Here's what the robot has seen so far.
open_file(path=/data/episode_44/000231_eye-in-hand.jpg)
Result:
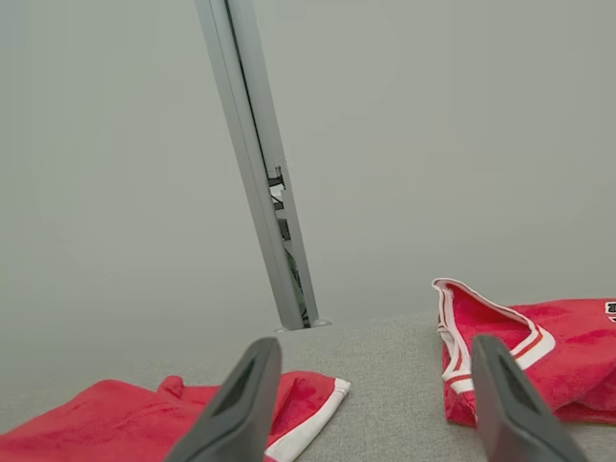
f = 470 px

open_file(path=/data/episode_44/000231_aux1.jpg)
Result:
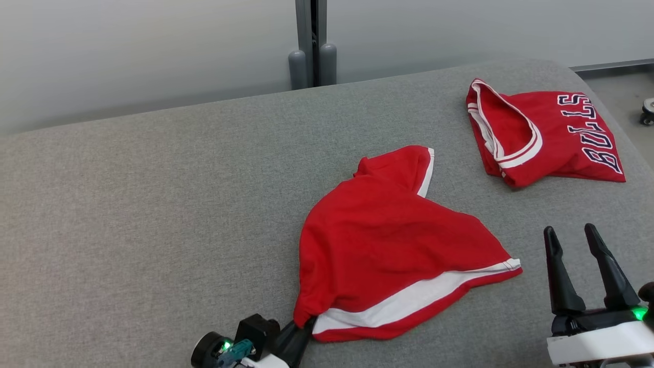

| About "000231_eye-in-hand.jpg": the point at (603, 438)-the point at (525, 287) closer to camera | the point at (603, 438) |
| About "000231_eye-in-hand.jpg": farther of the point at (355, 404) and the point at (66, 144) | the point at (66, 144) |
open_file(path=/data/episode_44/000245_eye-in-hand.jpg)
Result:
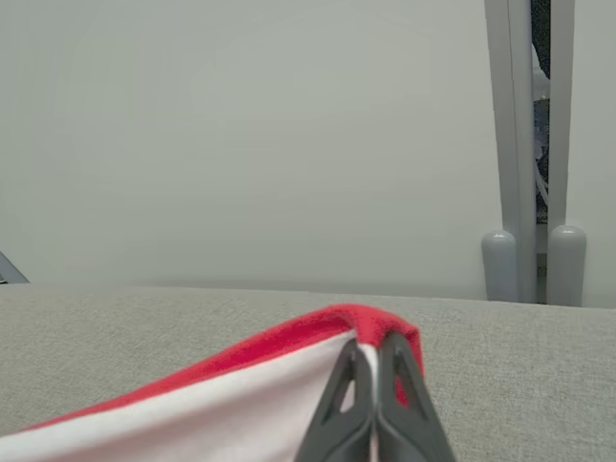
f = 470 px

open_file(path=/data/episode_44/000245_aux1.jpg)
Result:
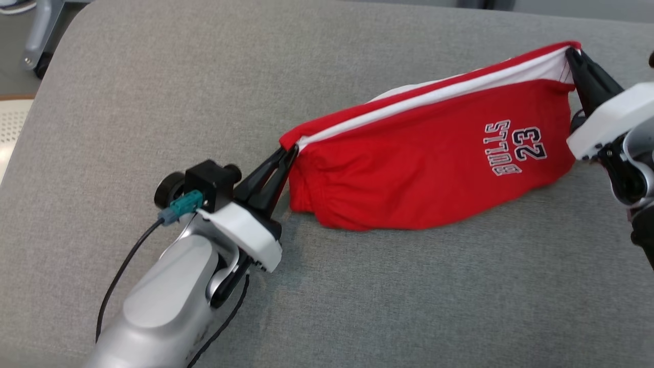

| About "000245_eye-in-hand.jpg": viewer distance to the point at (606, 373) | 218mm |
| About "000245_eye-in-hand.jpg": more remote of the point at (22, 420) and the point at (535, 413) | the point at (22, 420) |
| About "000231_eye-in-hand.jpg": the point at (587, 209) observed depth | 653mm |
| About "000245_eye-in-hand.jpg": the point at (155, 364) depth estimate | 314mm |
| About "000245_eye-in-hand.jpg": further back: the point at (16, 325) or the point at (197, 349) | the point at (16, 325) |
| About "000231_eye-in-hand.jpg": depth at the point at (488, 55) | 615mm |
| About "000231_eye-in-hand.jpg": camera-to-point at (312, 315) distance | 759mm |
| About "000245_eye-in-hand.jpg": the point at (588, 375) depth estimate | 220mm |
